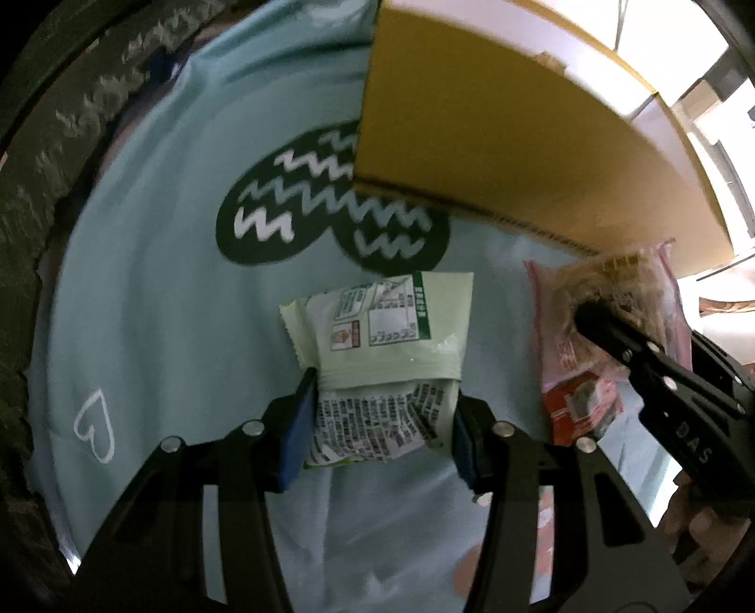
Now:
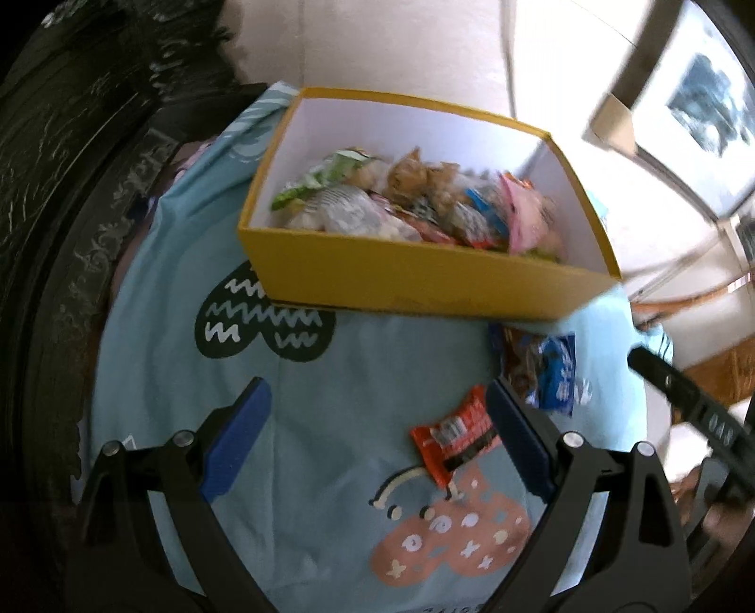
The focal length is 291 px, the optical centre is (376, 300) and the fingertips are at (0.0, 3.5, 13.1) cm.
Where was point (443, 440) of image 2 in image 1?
[581, 411]
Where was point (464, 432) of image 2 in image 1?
[601, 400]
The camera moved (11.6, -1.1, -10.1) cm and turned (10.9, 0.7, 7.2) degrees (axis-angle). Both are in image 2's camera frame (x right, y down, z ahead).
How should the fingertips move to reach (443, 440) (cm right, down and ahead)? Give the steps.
Match in image 1: (581, 411)
Lens distortion: too large to triangulate
Depth: about 22.5 cm
Right of the camera: about 5.8 cm
Down from the camera: about 12.0 cm
Offset = (right, down, depth) - fingertips = (5.8, 12.0, 22.5) - (0.0, 3.5, 13.1) = (5.8, 8.5, 9.4) cm
Between the fingers? no
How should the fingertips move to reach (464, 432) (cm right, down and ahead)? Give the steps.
Match in image 1: (601, 400)
Lens distortion: too large to triangulate
Depth: about 22.7 cm
Right of the camera: about 7.7 cm
Down from the camera: about 11.5 cm
Offset = (right, down, depth) - fingertips = (7.7, 11.5, 22.7) - (0.0, 3.5, 13.1) = (7.7, 8.0, 9.6) cm
Between the fingers? no
